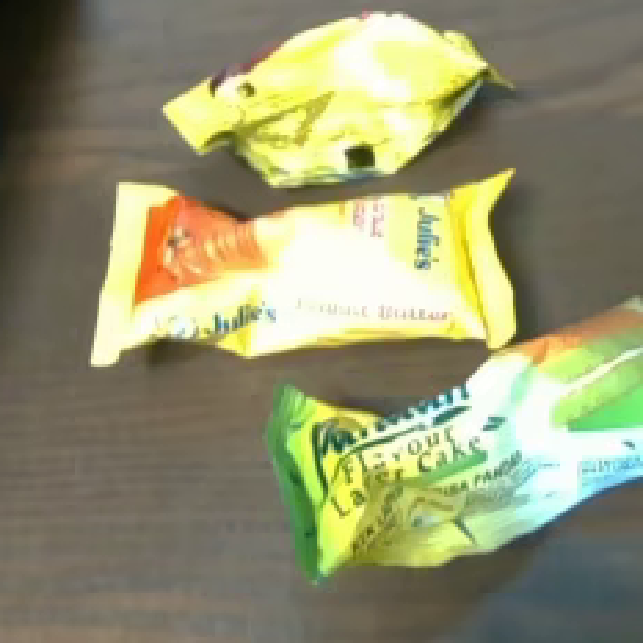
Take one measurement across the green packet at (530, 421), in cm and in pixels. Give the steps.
Actual size ≈ 4.3 cm
Edge pixels: (511, 346), (555, 517)
Apparent size = √((555 - 511)² + (517 - 346)²) = 177 px
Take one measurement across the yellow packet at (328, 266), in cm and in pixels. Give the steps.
Actual size ≈ 11.3 cm
Edge pixels: (108, 274), (497, 260)
Apparent size = √((497 - 108)² + (274 - 260)²) = 389 px
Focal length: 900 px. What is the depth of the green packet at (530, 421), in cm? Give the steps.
Depth = focal length × actual size / apparent size = 900 × 4.3 / 177 = 21.9 cm
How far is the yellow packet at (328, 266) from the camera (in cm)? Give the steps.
Depth = focal length × actual size / apparent size = 900 × 11.3 / 389 = 26.1 cm
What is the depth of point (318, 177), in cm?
30.2
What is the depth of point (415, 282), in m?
0.248
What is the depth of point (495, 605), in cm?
20.7
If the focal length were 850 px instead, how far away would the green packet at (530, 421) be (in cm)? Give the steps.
Depth = focal length × actual size / apparent size = 850 × 4.3 / 177 = 20.6 cm
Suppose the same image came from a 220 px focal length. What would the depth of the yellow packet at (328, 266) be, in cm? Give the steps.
Depth = focal length × actual size / apparent size = 220 × 11.3 / 389 = 6.4 cm
